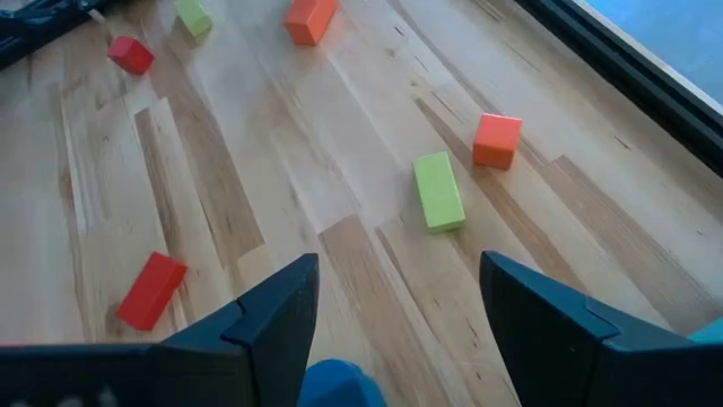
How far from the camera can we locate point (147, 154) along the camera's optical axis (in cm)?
39.3

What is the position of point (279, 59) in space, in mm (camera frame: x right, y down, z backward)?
(-98, -160, -402)

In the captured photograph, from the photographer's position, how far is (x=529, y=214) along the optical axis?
0.28 m

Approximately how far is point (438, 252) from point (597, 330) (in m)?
0.23

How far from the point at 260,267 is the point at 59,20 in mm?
493

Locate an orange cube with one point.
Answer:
[496,139]

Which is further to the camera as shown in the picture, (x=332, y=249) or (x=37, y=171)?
(x=37, y=171)

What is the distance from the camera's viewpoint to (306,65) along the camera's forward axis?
15.36 inches

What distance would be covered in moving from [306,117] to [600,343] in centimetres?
33.9

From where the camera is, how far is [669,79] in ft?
0.91

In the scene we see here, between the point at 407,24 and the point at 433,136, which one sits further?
the point at 407,24

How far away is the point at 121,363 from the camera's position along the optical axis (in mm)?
36

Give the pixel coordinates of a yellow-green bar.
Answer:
[437, 192]

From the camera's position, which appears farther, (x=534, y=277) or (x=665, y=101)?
(x=665, y=101)

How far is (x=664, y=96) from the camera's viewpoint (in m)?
0.28

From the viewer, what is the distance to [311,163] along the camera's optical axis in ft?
1.12

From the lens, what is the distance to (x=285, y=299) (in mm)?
76

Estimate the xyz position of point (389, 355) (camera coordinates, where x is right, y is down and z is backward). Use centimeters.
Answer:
(1.4, 10.9, -26.7)

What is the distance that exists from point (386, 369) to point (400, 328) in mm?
30
